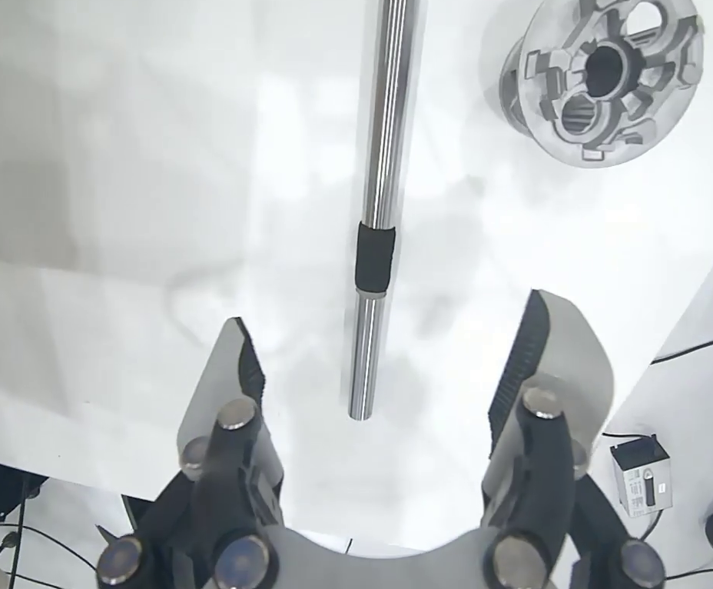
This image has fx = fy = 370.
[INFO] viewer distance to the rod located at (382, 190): 17 centimetres.
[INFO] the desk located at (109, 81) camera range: 18 centimetres.
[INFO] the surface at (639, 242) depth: 18 centimetres.
